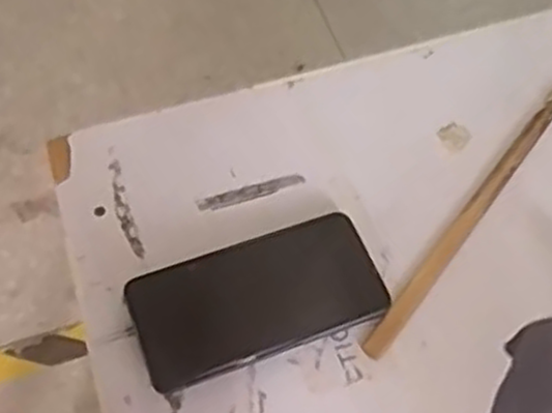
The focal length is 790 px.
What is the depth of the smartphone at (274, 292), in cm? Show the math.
Opposite edges: (139, 341), (370, 256)
Real size parallel to the image plane ≈ 16.3 cm
Apparent size = √((370 - 139)² + (341 - 256)²) = 246 px
Distance from the camera = focal length · real size / apparent size = 790 · 16.3 / 246 = 52.3 cm
